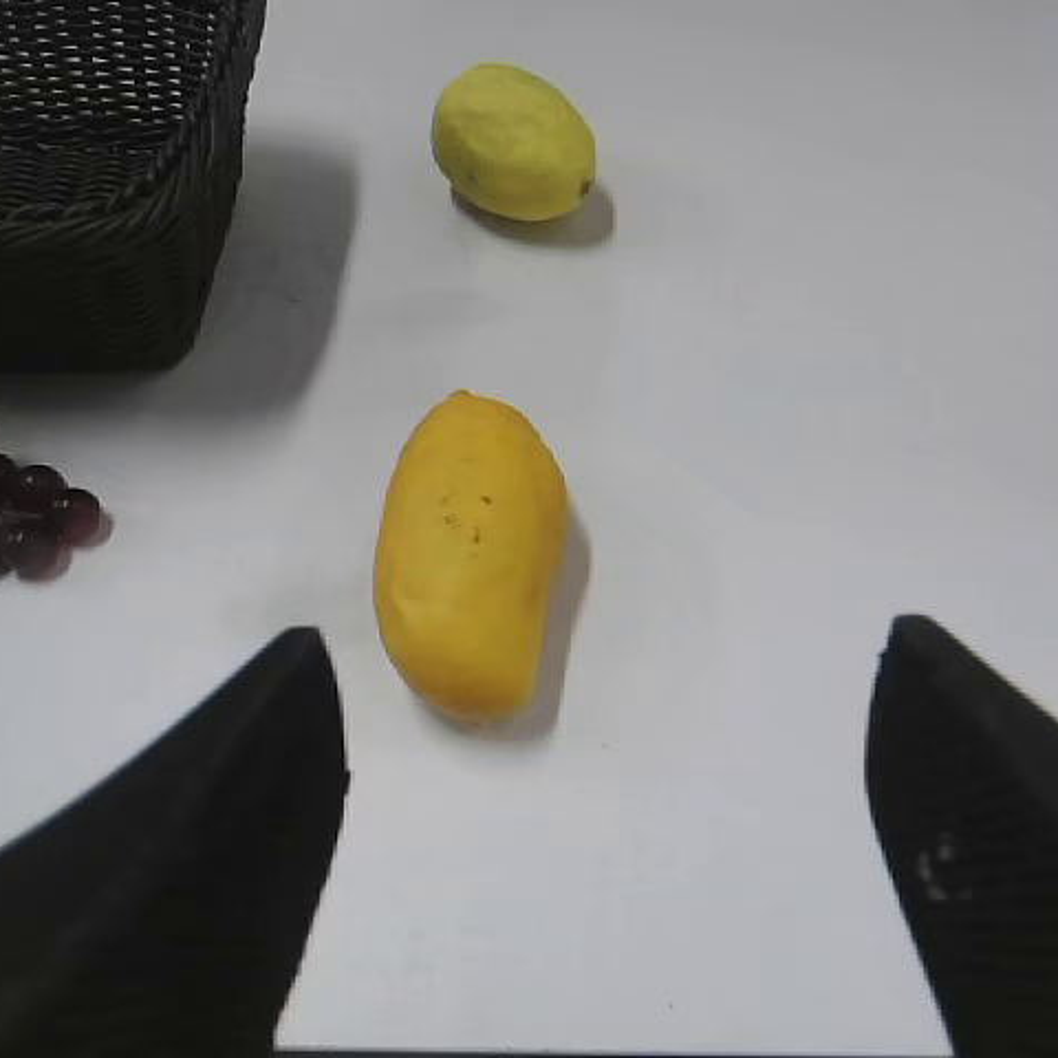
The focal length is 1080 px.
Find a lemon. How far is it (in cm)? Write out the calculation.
Location: (512, 142)
Edges: (451, 84), (574, 207)
Span in the image = sqrt((574 - 451)^2 + (207 - 84)^2) = 174 px
True span: about 7.5 cm
Depth = focal length * true span / span in the image = 1080 * 7.5 / 174 = 46.6 cm
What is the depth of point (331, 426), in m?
0.43
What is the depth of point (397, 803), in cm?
34.4
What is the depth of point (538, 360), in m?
0.46
